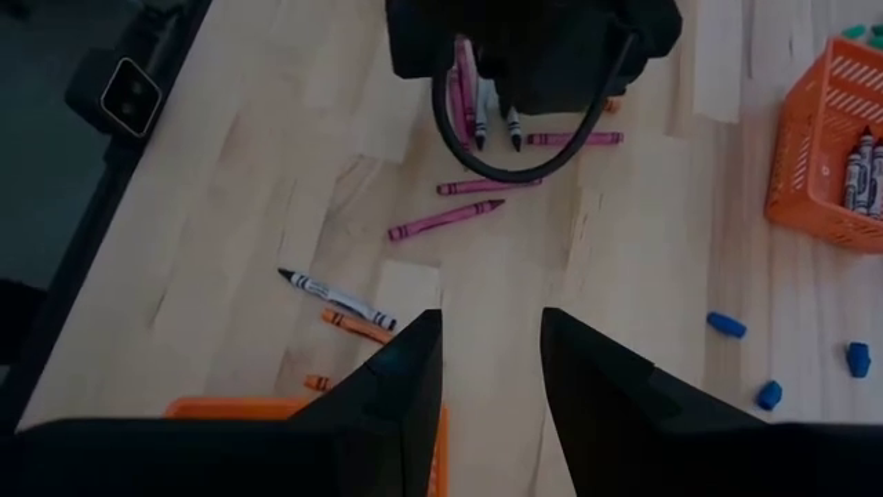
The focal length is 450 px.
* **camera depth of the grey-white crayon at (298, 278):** 12.5 in
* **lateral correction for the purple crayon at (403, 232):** left
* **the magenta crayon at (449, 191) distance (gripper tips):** 9.6 in
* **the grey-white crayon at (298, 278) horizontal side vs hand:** left
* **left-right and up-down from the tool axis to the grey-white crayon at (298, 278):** 4.5 in to the left, 2.9 in down
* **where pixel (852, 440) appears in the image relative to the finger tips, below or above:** below
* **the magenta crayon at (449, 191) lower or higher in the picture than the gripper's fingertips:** higher
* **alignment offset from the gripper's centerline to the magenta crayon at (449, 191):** 0.3 in to the left, 0.9 in down
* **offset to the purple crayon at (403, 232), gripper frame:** 1.6 in to the left, 1.9 in down, 8.6 in forward
